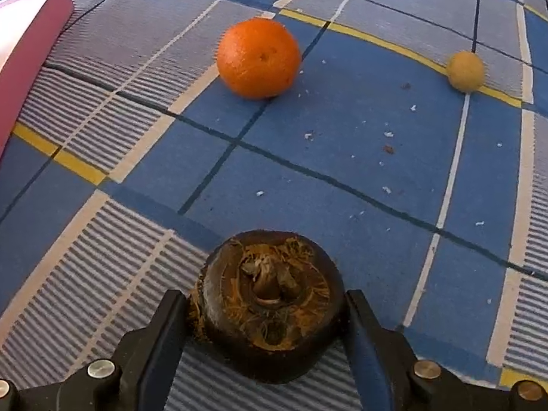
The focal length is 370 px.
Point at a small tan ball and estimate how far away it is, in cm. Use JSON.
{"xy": [464, 70], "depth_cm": 17.1}
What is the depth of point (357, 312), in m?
0.102
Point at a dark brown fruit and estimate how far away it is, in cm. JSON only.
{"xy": [268, 304], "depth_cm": 9.9}
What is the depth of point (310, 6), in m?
0.222
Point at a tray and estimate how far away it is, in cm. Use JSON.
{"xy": [6, 32], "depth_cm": 23.1}
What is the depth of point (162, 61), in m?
0.196
